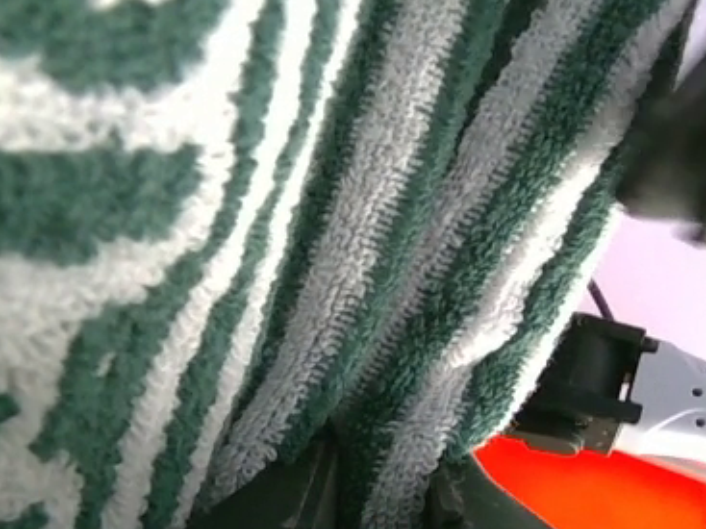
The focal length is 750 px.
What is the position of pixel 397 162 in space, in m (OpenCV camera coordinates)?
(0.007, -0.016, 0.122)

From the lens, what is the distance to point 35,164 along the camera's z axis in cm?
7.4

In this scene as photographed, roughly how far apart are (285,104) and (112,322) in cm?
3.8

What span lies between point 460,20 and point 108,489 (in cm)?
8.6

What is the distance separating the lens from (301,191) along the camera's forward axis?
0.397 ft

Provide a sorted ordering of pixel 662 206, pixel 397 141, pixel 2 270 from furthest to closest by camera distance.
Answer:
pixel 397 141, pixel 662 206, pixel 2 270

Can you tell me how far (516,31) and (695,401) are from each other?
1.233ft

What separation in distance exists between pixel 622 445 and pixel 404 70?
39.1 centimetres

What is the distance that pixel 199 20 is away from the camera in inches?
3.42

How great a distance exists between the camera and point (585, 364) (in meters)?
0.46

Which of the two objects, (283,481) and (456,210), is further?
(456,210)

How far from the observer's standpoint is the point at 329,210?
0.12 meters

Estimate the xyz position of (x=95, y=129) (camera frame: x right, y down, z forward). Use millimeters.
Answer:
(-26, -13, 79)

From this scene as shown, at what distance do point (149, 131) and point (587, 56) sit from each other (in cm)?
6.9

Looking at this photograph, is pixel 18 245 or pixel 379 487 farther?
pixel 379 487

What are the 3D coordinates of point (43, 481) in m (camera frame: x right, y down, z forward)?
(-0.037, 0.026, 0.088)

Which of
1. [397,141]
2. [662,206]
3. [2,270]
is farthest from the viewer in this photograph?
[397,141]

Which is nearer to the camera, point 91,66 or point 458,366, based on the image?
point 91,66

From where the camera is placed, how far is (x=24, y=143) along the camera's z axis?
7.3 cm

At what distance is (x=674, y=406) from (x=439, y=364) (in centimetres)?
36.2

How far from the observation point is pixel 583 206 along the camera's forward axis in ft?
0.40

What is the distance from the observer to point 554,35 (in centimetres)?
11.9

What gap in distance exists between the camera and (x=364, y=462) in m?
0.12
